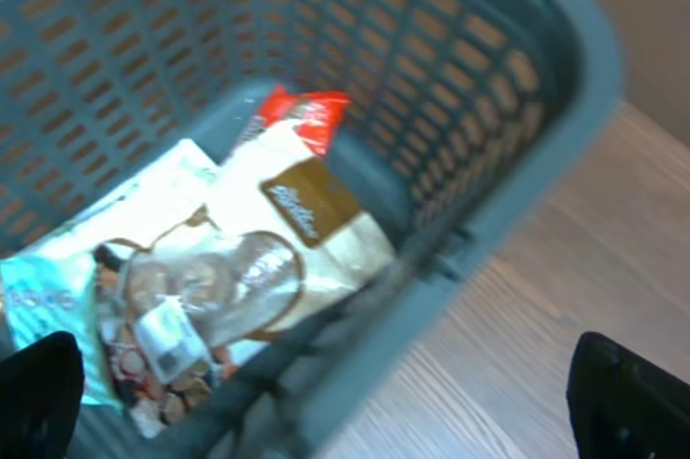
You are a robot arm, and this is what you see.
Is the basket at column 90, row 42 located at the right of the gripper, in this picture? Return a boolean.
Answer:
False
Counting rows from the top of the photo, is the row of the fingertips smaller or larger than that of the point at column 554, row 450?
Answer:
Smaller.
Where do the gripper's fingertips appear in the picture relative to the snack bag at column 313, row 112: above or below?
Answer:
Below.
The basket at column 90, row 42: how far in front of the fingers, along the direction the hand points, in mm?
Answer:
About 277 millimetres.
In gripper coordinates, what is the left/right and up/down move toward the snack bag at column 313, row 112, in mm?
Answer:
Left by 4 millimetres / down by 72 millimetres.
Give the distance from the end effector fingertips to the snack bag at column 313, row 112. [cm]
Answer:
About 37.9 centimetres.
